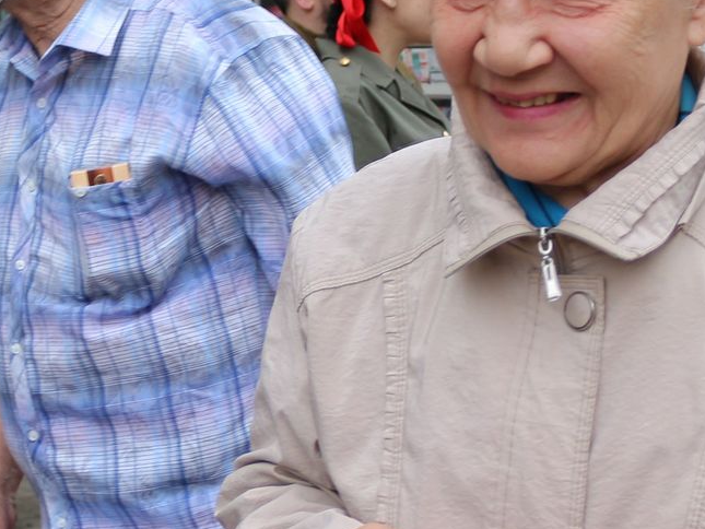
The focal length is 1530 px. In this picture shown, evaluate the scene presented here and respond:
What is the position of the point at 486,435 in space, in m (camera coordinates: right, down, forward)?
(0.14, 0.18, 1.61)

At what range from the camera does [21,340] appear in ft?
8.77

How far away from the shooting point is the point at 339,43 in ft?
14.6

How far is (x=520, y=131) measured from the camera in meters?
1.62

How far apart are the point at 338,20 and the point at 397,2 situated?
0.60ft

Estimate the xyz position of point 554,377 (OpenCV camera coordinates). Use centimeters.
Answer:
(21, 12, 159)

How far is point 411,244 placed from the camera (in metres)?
1.76

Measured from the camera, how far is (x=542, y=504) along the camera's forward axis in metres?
1.59

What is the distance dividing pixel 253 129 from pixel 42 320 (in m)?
0.49

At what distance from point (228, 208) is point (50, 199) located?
0.31 meters

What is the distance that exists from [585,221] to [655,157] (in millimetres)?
103

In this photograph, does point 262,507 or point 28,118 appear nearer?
point 262,507

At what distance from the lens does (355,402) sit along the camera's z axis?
1711mm

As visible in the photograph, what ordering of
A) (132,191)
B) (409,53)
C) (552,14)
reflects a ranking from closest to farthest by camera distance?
(552,14) < (132,191) < (409,53)

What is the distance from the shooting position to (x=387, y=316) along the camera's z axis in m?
1.73

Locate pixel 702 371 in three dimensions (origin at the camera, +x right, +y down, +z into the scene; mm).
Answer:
(351, 107, 1539)

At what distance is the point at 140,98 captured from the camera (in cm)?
263

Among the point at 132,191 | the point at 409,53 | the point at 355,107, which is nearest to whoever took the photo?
the point at 132,191

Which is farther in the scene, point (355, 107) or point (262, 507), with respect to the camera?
point (355, 107)

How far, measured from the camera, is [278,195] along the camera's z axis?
264cm

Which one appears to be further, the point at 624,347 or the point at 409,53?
the point at 409,53

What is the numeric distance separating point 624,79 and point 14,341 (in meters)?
1.45

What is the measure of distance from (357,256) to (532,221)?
0.22 metres
